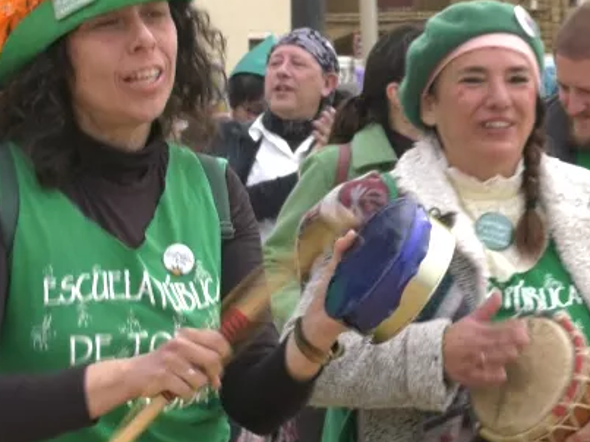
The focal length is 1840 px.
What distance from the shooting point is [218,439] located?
3.28m

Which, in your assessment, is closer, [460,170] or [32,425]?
[32,425]

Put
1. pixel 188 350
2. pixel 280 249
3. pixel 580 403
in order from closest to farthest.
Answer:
pixel 188 350 → pixel 580 403 → pixel 280 249

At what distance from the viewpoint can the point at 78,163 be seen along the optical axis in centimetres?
316

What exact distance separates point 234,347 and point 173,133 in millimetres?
469

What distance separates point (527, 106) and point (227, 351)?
1086 millimetres

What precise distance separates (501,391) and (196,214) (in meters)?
0.67

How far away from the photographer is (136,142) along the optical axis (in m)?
3.27

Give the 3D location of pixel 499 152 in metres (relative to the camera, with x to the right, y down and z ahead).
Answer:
(0.41, -0.14, 3.67)

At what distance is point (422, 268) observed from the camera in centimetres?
304

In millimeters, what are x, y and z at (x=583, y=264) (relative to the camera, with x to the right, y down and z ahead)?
(571, 86, 3625)

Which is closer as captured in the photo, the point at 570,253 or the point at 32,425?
the point at 32,425

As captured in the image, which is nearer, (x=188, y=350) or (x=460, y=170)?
(x=188, y=350)

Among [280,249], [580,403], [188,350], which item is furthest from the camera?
[280,249]

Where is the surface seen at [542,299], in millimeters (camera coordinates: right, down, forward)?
(485, 154, 3597)

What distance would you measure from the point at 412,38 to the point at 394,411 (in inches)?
89.8

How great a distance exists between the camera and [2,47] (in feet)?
10.5

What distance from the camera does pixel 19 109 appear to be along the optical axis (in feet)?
10.4

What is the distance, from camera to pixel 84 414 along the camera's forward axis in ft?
9.32

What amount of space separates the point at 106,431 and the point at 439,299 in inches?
30.8

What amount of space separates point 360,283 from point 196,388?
33 centimetres

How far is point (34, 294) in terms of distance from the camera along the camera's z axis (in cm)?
302

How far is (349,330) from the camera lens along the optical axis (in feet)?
10.1
